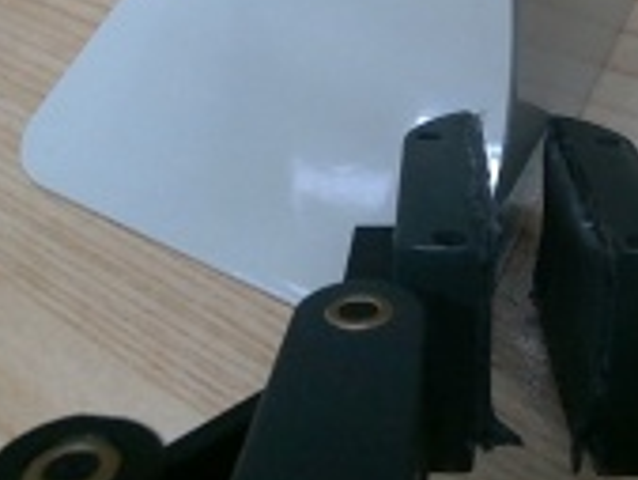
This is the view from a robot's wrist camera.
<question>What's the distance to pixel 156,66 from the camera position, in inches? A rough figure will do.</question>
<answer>6 in</answer>
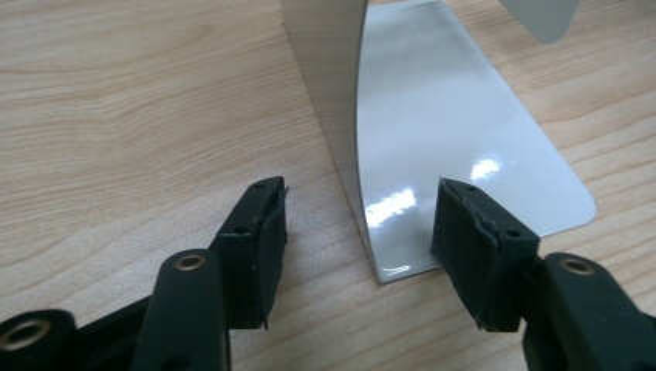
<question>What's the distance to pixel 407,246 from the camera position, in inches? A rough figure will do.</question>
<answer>4 in</answer>
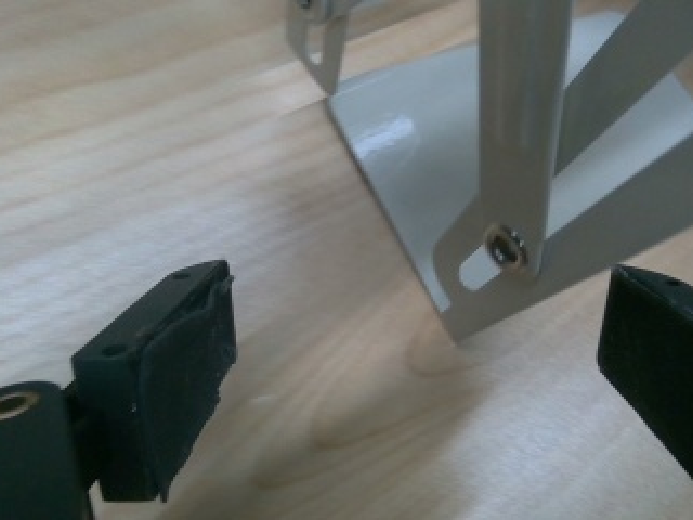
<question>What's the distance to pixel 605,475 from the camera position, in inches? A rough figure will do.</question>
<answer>5 in</answer>
